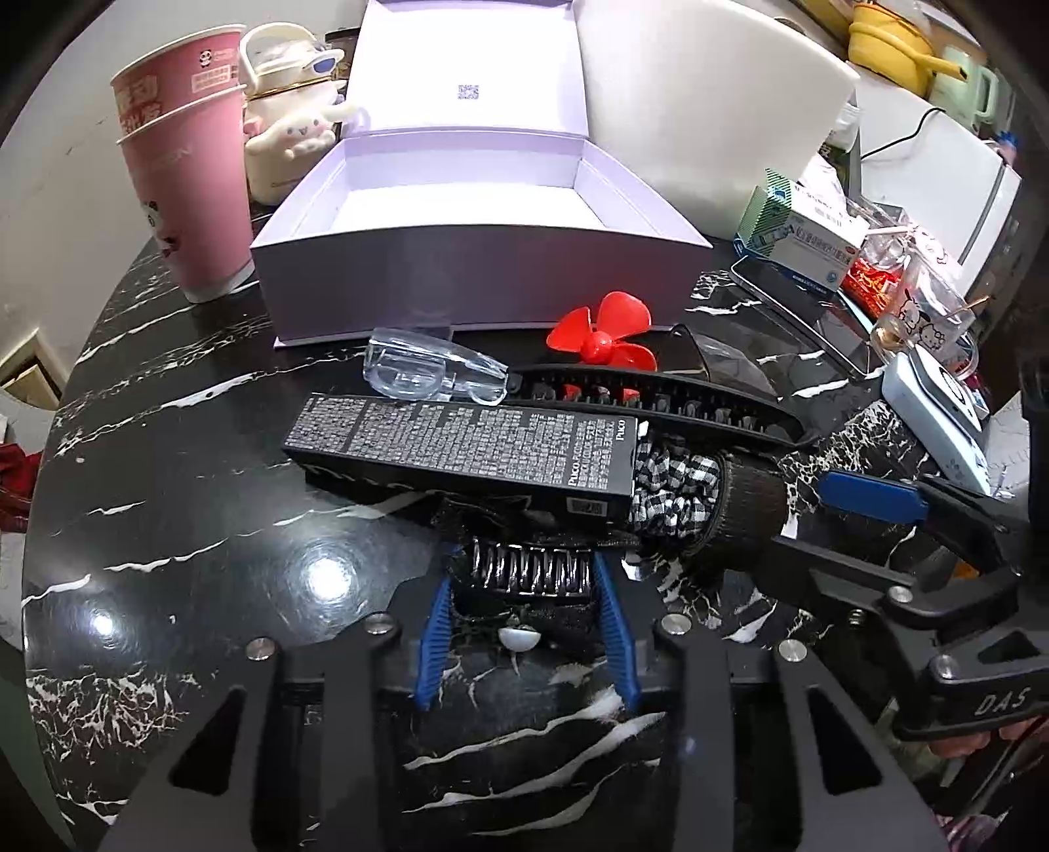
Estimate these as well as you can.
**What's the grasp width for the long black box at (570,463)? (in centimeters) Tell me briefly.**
The width of the long black box at (570,463) is 2.7 cm.

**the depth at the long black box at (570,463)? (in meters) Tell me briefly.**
The camera sees the long black box at (570,463) at a depth of 0.105 m.

